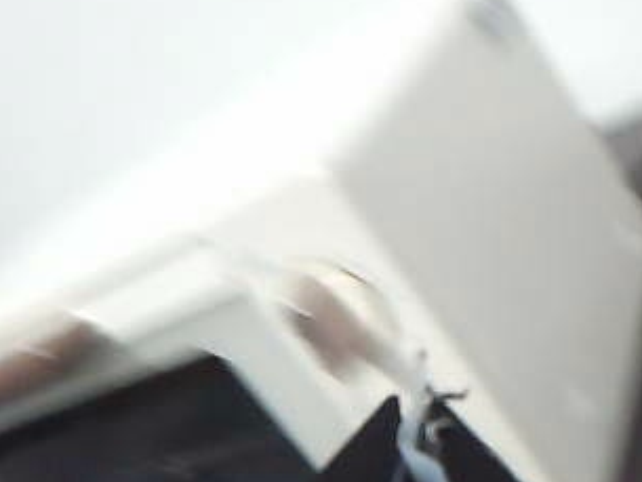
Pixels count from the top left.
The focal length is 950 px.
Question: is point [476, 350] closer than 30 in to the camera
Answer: Yes.

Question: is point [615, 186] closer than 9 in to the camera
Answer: No.

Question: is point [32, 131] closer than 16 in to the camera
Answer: No.

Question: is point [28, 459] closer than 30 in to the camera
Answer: Yes.

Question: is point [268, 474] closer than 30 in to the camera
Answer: Yes.

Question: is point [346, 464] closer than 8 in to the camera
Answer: Yes.

